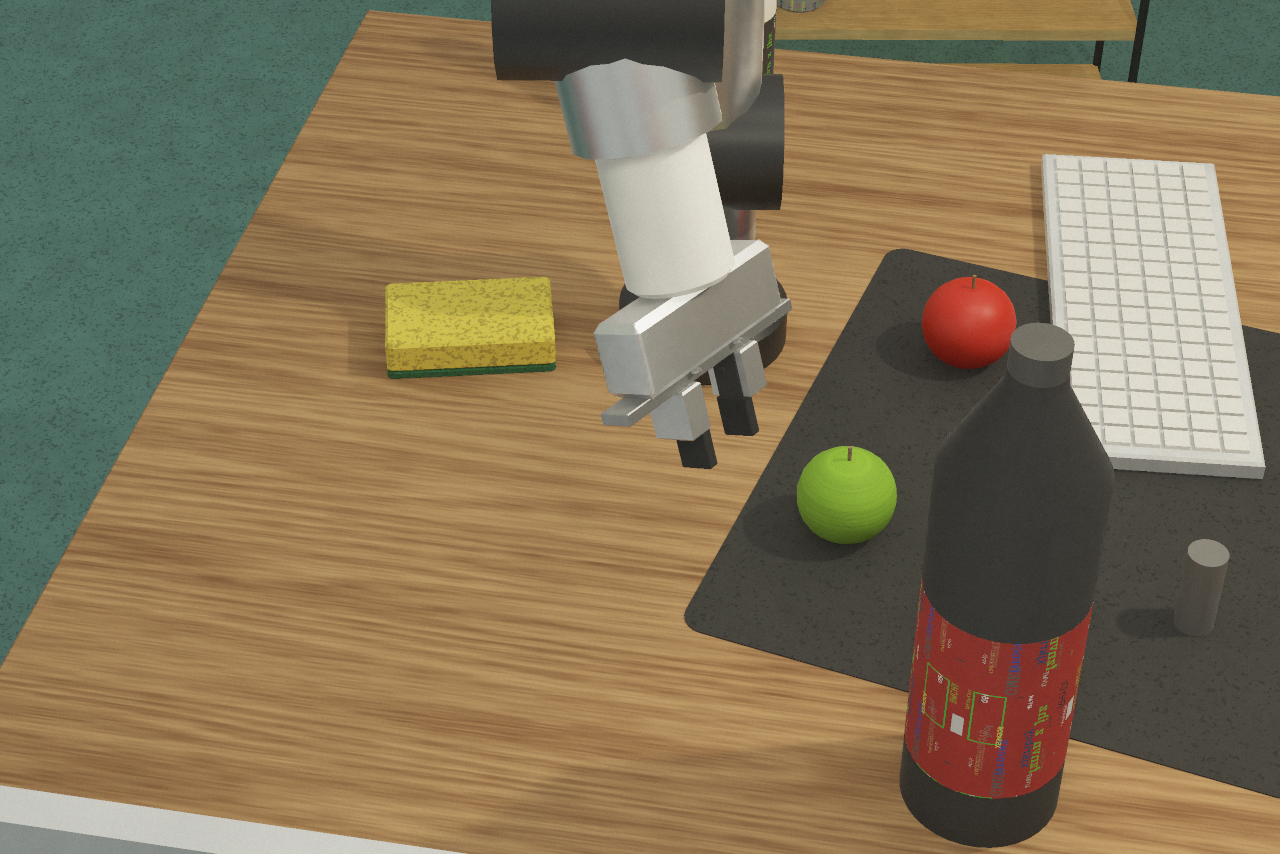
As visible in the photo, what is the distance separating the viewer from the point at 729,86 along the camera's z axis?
1.428 meters

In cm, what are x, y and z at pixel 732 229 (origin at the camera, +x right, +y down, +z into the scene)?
(6.1, -13.0, 149.8)

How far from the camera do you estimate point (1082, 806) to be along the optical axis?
1.260 meters

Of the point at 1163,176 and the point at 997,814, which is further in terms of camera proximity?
the point at 1163,176

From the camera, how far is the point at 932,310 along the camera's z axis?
153.9cm

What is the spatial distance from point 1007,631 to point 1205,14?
2.752 meters

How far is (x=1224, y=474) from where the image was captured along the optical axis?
1471mm

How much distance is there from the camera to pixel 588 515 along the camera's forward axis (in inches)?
56.93

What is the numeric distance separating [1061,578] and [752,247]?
0.755 ft

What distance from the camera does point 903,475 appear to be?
4.840 feet

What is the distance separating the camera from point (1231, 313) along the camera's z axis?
1.589 meters

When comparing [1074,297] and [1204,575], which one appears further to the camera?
[1074,297]

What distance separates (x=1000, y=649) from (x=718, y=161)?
0.436 metres

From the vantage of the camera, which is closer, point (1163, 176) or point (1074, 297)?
point (1074, 297)

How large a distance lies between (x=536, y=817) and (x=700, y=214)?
412 millimetres

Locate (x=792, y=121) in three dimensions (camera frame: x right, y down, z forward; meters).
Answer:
(0.121, -0.242, 1.810)

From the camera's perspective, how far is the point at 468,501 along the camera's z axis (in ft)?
4.777
